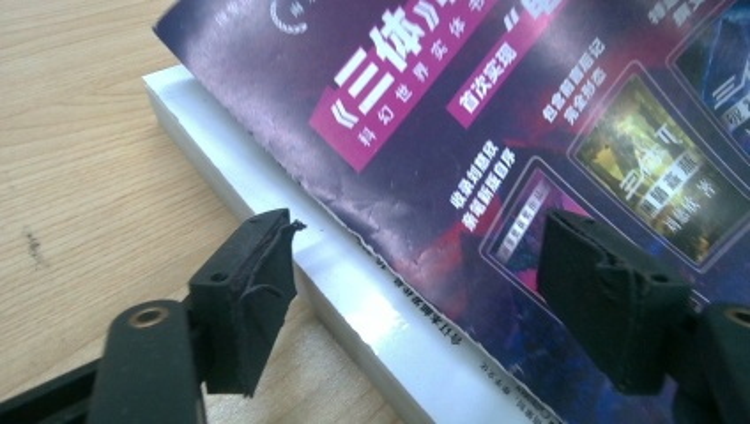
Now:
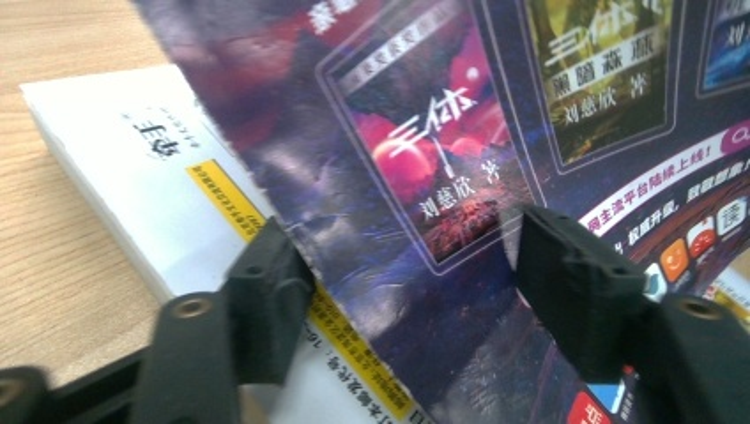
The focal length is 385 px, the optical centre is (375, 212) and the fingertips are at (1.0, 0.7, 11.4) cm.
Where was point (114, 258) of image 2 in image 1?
[216, 205]
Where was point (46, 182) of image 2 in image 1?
[159, 148]
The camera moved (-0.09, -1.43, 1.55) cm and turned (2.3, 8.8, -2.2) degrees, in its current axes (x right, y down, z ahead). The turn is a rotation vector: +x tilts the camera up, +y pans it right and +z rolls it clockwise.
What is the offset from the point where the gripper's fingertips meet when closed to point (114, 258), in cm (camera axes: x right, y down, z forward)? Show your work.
In image 1: (216, 205)
Lens distortion: small
Corrected for the turn = (216, 205) rotated by (-2.3, -8.8, 2.2) degrees = (142, 213)
Parallax in y = 213 − 258 = -45 px
Pixels from centre = 213 − 212 = 1 px
Depth = (focal length × move down − pixels from centre × move ahead) ÷ parallax = (385 × (-1.43) − 1 × 1.55) ÷ (-45) = (-550.55 − 1.55) ÷ (-45) = -552.1 ÷ (-45) = 12.3 cm
Right of the camera = (x − centre x) × depth ÷ focal length = (114 − 375) × 12.3 ÷ 385 = -8.3 cm
Down from the camera = (y − centre y) × depth ÷ focal length = (258 − 212) × 12.3 ÷ 385 = 1.5 cm
Offset = (right, down, depth) − fingertips = (-8.3, 1.5, 12.3) − (1.0, 0.7, 11.4) = (-9.3, 0.8, 0.9) cm
Between the fingers? no
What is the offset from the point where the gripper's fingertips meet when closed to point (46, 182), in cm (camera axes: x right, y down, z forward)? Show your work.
In image 1: (159, 148)
Lens distortion: small
Corrected for the turn = (159, 148) rotated by (-2.3, -8.8, 2.2) degrees = (78, 148)
Parallax in y = 148 − 182 = -34 px
Pixels from centre = 148 − 212 = -64 px
Depth = (focal length × move down − pixels from centre × move ahead) ÷ parallax = (385 × (-1.43) − (-64) × 1.55) ÷ (-34) = (-550.55 − (-99.2)) ÷ (-34) = -451.35 ÷ (-34) = 13.3 cm
Right of the camera = (x − centre x) × depth ÷ focal length = (46 − 375) × 13.3 ÷ 385 = -11.4 cm
Down from the camera = (y − centre y) × depth ÷ focal length = (182 − 212) × 13.3 ÷ 385 = -1.0 cm
Offset = (right, down, depth) − fingertips = (-11.4, -1.0, 13.3) − (1.0, 0.7, 11.4) = (-12.4, -1.7, 1.9) cm
Between the fingers? no
